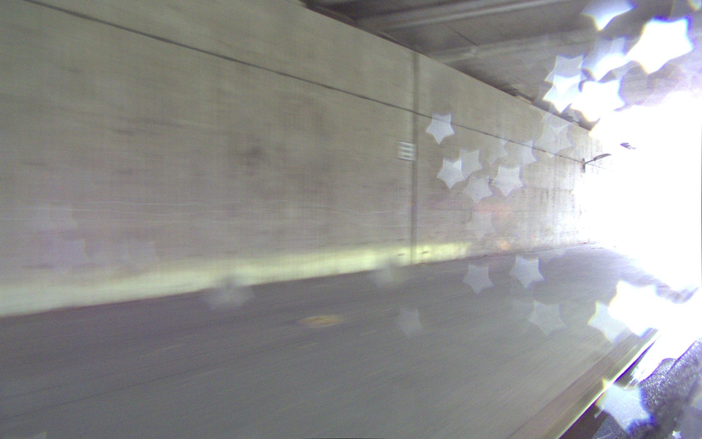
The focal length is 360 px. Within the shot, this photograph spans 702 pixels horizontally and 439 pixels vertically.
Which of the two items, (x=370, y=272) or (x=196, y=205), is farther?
(x=370, y=272)

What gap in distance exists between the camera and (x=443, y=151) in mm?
9975

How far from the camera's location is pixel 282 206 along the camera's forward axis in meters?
6.70

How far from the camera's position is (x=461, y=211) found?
1058 cm

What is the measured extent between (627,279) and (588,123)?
1385 centimetres

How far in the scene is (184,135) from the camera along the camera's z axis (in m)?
5.57

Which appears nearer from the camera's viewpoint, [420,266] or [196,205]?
[196,205]

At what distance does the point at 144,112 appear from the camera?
5204 mm

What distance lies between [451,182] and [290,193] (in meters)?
5.30

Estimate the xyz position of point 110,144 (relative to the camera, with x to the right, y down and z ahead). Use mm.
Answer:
(-3208, -925, 4946)

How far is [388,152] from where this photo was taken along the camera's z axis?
855cm

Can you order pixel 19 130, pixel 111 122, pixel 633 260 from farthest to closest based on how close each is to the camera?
pixel 633 260
pixel 111 122
pixel 19 130

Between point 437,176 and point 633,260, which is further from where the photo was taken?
point 633,260

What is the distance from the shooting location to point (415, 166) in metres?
9.18

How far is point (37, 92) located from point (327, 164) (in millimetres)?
4494

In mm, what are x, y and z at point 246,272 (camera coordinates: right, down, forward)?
(-1723, 951, 6269)

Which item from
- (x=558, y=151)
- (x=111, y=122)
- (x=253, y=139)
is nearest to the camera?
(x=111, y=122)

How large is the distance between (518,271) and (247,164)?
6.41 metres

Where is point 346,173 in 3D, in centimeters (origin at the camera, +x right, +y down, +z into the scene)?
(-1, -86, 770)

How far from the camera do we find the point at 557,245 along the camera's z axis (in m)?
15.3

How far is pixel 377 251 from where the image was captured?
835 centimetres

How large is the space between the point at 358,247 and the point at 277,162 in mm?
2600

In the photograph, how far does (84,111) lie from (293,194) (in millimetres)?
3340
